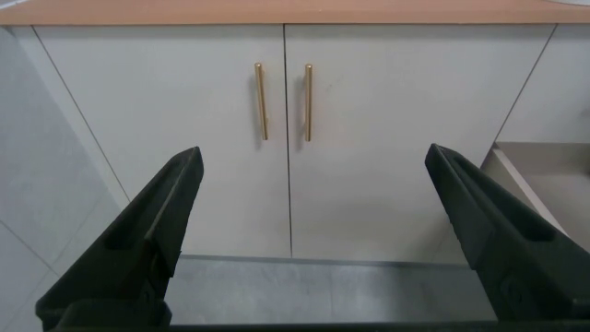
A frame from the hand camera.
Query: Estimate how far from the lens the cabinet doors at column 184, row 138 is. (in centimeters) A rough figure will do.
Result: about 61 centimeters
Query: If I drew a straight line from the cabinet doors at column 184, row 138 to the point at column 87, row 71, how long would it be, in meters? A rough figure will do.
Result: about 0.20 meters
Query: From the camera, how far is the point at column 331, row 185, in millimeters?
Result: about 696 millimeters
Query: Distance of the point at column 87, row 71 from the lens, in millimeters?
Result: about 517 millimeters
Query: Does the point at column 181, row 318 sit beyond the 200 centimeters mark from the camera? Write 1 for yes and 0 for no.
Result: 0
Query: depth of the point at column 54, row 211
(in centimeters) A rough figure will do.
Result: about 57 centimeters
